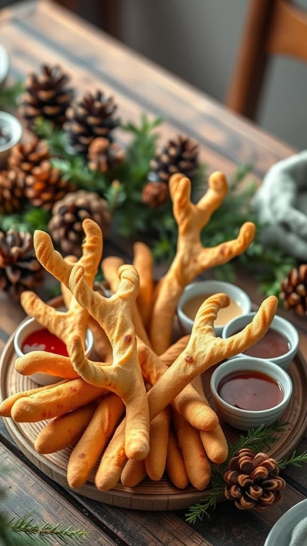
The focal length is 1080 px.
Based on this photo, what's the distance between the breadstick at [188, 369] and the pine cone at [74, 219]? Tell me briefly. They're about 261 millimetres apart.
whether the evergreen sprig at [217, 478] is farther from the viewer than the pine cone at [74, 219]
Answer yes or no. no
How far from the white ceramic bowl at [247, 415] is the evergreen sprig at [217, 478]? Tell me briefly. Looks like 61 millimetres.
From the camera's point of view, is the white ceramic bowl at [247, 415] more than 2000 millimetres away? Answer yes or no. no
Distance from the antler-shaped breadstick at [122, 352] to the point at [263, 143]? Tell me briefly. Roughly 507 millimetres.
